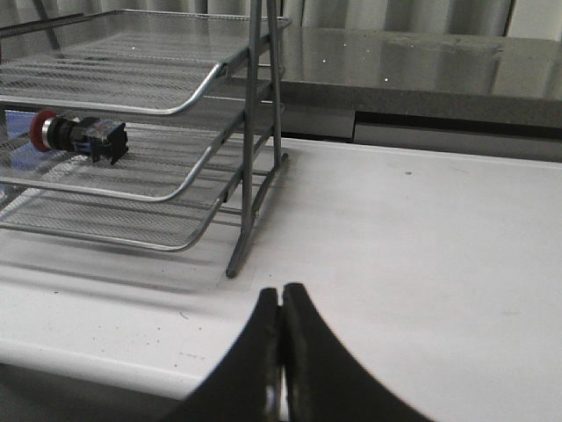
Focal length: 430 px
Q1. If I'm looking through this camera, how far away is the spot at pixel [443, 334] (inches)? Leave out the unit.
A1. 13.7

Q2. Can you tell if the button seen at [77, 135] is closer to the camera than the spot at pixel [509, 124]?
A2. Yes

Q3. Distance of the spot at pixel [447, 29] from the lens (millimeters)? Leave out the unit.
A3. 1173

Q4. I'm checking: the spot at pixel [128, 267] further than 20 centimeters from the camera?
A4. Yes

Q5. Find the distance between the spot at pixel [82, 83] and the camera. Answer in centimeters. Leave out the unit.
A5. 39.7

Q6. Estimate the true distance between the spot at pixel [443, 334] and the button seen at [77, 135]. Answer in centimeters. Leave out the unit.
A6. 34.6

